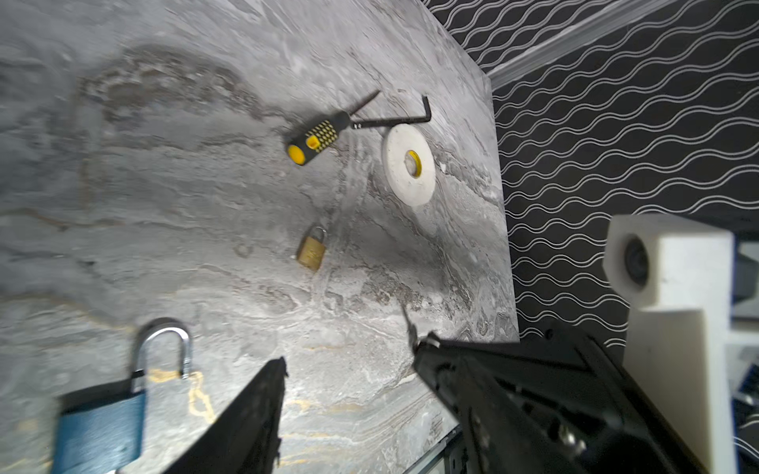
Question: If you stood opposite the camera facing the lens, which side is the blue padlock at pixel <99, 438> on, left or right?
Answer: Right.

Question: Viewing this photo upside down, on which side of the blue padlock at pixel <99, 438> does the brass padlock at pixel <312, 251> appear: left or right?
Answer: Left.

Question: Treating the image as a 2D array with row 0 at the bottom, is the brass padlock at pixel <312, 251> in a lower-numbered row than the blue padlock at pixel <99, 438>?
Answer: No.

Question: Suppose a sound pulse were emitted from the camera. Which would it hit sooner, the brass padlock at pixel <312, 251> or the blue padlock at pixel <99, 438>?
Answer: The blue padlock.

